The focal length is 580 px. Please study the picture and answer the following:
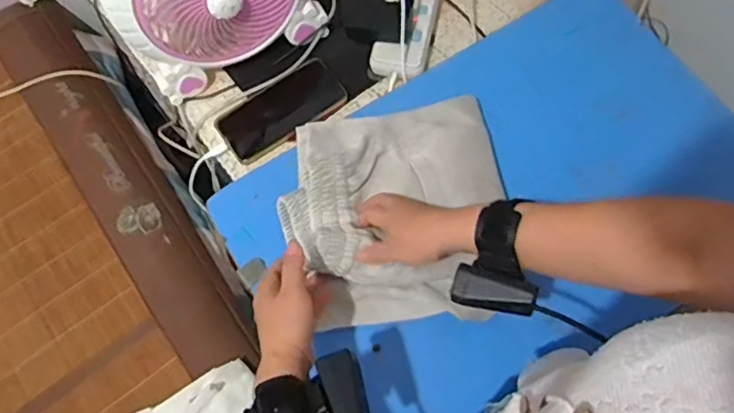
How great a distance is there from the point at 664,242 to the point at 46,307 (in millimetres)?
959

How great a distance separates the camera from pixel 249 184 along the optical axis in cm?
69.6

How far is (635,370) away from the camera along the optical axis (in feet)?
0.873

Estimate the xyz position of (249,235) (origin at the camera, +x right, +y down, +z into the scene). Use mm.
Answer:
(-136, 34, 665)

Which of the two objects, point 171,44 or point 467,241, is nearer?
point 467,241

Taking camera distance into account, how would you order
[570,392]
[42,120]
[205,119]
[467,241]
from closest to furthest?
[570,392] < [467,241] < [205,119] < [42,120]

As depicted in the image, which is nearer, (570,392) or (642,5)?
(570,392)

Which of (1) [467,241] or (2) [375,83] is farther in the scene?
(2) [375,83]

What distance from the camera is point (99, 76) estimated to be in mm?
1158

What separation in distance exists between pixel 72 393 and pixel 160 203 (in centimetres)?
34.5

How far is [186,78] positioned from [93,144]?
45.6 cm

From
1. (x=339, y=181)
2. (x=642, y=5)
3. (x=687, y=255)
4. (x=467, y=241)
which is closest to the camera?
(x=687, y=255)

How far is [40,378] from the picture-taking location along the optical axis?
0.939 meters

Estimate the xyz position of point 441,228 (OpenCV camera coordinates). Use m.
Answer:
(0.068, 0.020, 0.520)

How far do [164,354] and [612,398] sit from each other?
82.5 cm

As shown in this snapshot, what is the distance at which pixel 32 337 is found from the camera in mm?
961

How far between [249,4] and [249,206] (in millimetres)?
235

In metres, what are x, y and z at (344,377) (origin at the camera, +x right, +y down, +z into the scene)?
(-0.018, 0.139, 0.469)

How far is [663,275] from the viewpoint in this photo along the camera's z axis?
0.401 meters

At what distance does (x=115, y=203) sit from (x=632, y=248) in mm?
905

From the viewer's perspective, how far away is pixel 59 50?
116.4 centimetres

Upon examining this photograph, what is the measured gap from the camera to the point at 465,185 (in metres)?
0.631

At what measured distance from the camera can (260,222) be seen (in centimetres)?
67.3
